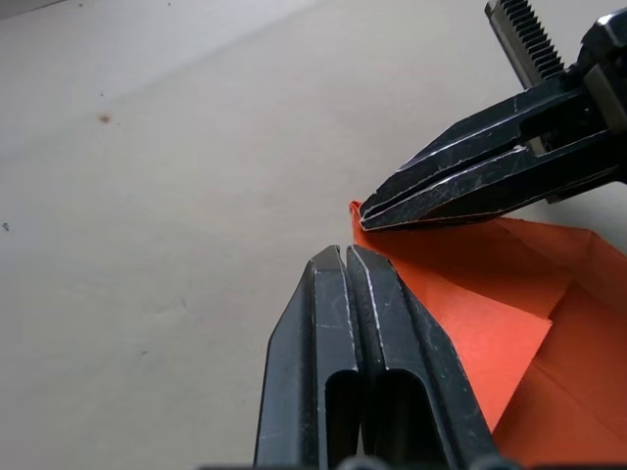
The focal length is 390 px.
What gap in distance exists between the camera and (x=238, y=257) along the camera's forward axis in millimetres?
120

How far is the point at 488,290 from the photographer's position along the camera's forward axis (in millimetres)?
118

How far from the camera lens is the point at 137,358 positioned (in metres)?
0.100

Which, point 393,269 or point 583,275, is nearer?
point 393,269

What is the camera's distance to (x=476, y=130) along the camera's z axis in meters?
0.113

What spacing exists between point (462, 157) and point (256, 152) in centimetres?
7.2

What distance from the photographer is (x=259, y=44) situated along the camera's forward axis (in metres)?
0.180

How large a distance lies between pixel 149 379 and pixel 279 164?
3.23 inches

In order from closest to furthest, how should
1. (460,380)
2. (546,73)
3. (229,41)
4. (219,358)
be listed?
(460,380) < (219,358) < (546,73) < (229,41)

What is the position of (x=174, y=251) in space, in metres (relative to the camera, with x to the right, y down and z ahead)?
(-0.043, 0.005, 0.118)

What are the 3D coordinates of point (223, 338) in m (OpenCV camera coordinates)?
(-0.025, 0.029, 0.106)

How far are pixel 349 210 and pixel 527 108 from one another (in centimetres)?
6.1

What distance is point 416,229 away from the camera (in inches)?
4.99

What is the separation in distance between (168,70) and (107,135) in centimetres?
4.3

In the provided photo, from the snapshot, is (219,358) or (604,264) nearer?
(219,358)

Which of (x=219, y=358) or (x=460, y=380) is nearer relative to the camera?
(x=460, y=380)

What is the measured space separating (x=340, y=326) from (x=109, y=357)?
2.73 inches

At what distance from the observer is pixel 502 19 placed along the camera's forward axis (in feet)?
0.454

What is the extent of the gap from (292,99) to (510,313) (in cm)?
11.7

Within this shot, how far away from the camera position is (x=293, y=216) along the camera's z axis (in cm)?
12.9

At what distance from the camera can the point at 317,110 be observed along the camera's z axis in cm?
16.2

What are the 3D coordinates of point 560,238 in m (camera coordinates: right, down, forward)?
(0.088, 0.002, 0.136)

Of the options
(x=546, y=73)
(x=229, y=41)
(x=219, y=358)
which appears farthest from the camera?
(x=229, y=41)
